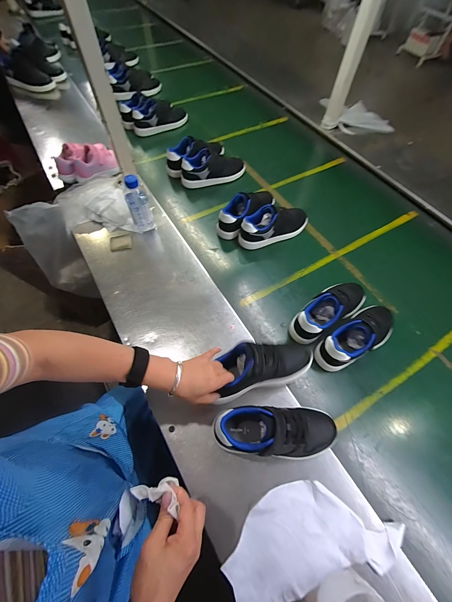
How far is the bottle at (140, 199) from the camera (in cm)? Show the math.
Edge pixels: (127, 174), (148, 231)
Actual size across the view ~ 16.5 cm
Apparent size = sqrt((148 - 127)**2 + (231 - 174)**2) = 61 px
Focal length ~ 260 px
Depth = focal length * actual size / apparent size = 260 * 16.5 / 61 = 70.3 cm
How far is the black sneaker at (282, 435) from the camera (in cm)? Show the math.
Edge pixels: (213, 430), (337, 434)
Actual size across the view ~ 22.8 cm
Apparent size = sqrt((337 - 213)**2 + (434 - 430)**2) = 124 px
Depth = focal length * actual size / apparent size = 260 * 22.8 / 124 = 47.8 cm
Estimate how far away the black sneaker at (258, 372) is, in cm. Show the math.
Edge pixels: (217, 391), (312, 362)
Actual size across the view ~ 19.6 cm
Apparent size = sqrt((312 - 217)**2 + (391 - 362)**2) = 99 px
Depth = focal length * actual size / apparent size = 260 * 19.6 / 99 = 51.5 cm
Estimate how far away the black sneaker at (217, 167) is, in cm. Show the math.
Edge pixels: (180, 176), (245, 164)
Actual size across the view ~ 23.0 cm
Apparent size = sqrt((245 - 180)**2 + (176 - 164)**2) = 66 px
Depth = focal length * actual size / apparent size = 260 * 23.0 / 66 = 90.6 cm
